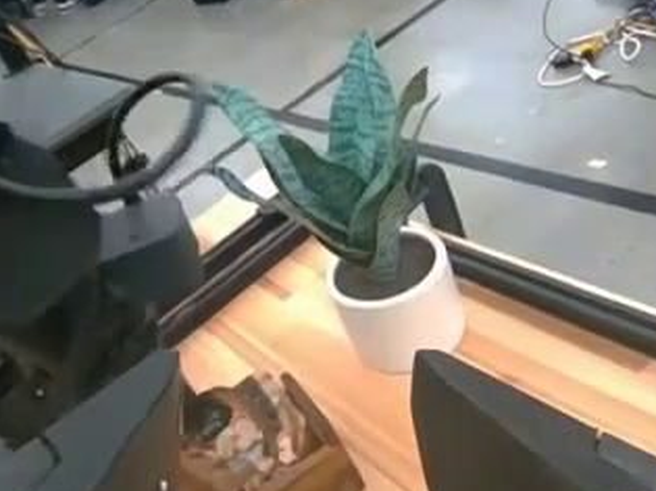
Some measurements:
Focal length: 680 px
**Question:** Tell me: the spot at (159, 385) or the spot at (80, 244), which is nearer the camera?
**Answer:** spot at (159, 385)

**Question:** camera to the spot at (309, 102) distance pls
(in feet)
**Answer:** 10.6

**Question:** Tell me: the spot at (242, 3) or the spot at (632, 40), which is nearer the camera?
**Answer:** spot at (632, 40)

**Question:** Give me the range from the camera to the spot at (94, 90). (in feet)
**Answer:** 3.1

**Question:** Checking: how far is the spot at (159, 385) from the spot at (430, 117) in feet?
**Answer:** 8.8

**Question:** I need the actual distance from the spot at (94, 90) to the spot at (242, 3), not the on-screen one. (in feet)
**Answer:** 14.2

